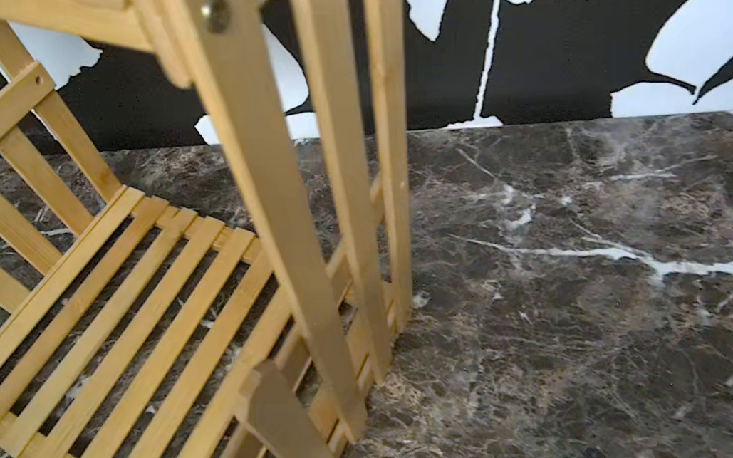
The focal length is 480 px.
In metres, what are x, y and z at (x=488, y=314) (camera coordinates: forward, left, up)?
(0.349, -0.085, -0.058)

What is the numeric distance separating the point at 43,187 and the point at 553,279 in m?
0.393

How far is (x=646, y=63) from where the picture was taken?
0.422 meters

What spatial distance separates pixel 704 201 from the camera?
38.8cm

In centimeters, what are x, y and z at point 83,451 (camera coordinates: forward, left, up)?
(30.9, 19.5, -14.3)

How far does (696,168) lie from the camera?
40.6 centimetres

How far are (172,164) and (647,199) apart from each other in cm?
42.1

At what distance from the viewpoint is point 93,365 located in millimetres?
350

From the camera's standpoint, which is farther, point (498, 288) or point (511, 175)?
point (511, 175)

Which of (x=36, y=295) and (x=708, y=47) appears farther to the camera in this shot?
(x=708, y=47)

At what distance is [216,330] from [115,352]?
77mm

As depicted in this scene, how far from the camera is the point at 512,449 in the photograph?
11.69 inches

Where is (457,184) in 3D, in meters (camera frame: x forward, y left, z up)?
(0.421, -0.076, 0.034)

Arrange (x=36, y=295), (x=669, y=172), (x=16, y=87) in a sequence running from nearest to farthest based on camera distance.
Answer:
1. (x=16, y=87)
2. (x=36, y=295)
3. (x=669, y=172)

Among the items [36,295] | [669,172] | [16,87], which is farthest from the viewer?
[669,172]

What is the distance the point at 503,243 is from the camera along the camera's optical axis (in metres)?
0.383

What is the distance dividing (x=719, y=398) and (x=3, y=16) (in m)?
0.387

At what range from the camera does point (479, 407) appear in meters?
0.313

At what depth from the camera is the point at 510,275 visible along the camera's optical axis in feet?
1.200

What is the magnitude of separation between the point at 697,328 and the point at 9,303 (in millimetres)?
496

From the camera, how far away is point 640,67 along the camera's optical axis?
16.75 inches

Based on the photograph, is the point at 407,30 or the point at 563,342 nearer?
the point at 563,342

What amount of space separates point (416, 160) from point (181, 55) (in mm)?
356
